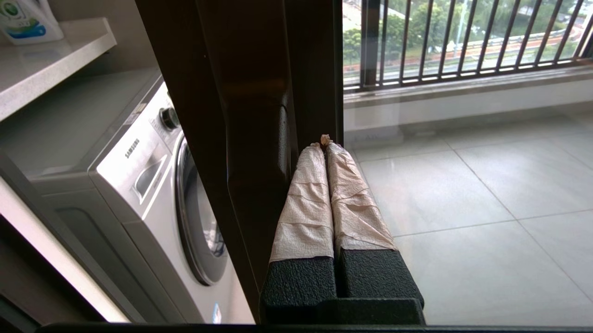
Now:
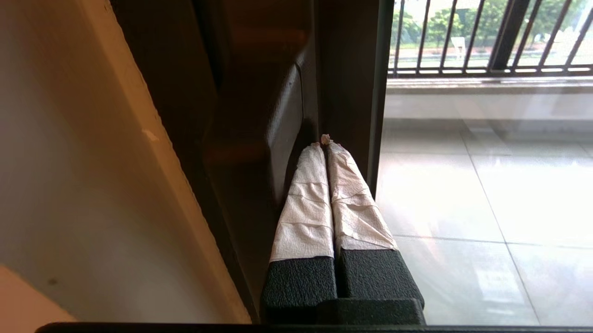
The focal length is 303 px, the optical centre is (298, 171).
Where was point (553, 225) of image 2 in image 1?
[412, 213]
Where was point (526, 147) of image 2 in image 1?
[390, 150]
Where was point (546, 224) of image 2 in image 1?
[407, 214]
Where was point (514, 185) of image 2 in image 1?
[381, 184]
